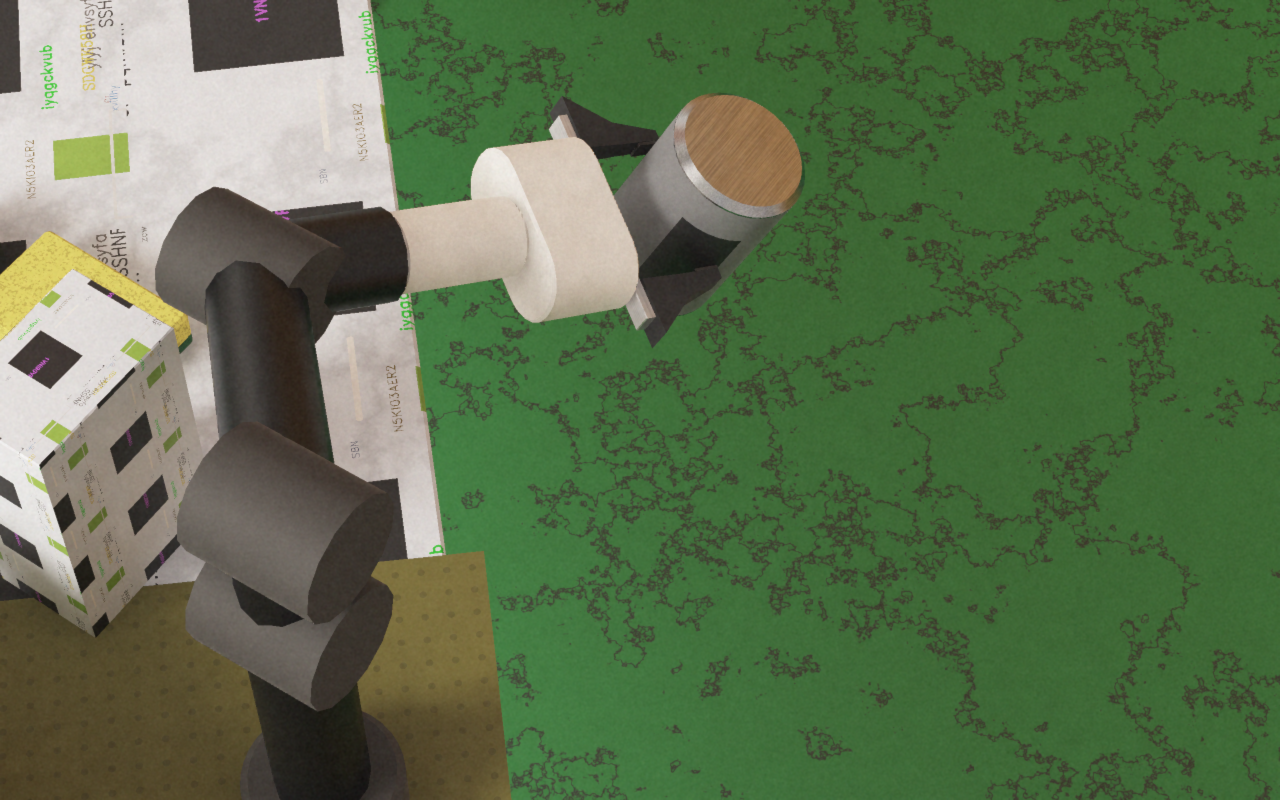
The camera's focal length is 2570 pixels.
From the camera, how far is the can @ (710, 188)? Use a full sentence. The distance from the camera to the can @ (710, 188) is 1.27 m.
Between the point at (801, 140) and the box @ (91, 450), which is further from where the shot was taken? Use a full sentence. Comparing the box @ (91, 450) with the point at (801, 140), the object at greater depth is the point at (801, 140).
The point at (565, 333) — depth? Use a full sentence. The camera is separated from the point at (565, 333) by 2.34 m.
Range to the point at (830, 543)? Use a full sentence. The z-distance from the camera to the point at (830, 543) is 2.21 m.
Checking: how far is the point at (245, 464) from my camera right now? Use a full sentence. The distance from the camera to the point at (245, 464) is 1.04 m.
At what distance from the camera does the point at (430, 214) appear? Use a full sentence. The distance between the lens and the point at (430, 214) is 1.24 m.
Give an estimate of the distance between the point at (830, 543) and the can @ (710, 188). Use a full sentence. From the point at (830, 543) to the can @ (710, 188) it is 0.98 m.
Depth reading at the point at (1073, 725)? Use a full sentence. The point at (1073, 725) lies at roughly 2.12 m from the camera.
